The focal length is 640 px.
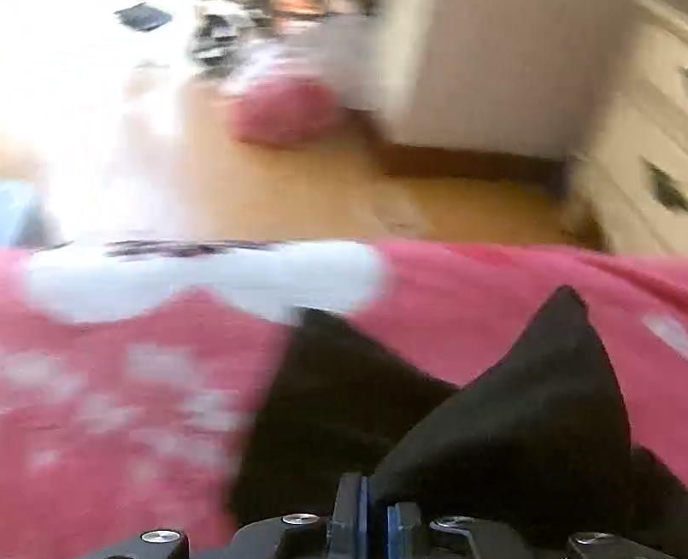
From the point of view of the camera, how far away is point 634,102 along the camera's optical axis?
106.7 cm

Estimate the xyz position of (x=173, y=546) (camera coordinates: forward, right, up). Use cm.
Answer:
(8.7, -2.6, -3.9)

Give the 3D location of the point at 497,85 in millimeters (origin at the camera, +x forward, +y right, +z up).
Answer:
(1297, 322, 418)

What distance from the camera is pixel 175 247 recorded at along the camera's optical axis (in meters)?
0.357

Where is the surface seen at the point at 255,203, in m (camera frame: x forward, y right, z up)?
(1.266, -0.176, 0.154)

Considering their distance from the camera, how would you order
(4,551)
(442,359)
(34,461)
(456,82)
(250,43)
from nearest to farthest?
1. (4,551)
2. (34,461)
3. (442,359)
4. (456,82)
5. (250,43)

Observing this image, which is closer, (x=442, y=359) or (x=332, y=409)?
(x=332, y=409)

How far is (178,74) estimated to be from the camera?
5.568 feet

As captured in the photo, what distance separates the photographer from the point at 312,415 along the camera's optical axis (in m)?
0.215

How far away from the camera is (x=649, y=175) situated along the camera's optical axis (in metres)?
1.044

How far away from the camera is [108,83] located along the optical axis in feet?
5.329

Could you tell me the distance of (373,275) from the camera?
351mm

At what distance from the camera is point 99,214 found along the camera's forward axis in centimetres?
117.9

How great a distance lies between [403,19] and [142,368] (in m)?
1.188

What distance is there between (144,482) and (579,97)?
4.390ft

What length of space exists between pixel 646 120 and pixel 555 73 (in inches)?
11.91

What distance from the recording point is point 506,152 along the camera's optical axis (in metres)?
1.410

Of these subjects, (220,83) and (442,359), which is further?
(220,83)

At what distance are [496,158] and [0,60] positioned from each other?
58.98 inches

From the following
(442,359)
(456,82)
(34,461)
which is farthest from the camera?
(456,82)

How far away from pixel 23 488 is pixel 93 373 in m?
0.065

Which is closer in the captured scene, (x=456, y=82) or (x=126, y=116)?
(x=456, y=82)

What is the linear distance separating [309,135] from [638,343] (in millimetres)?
1174
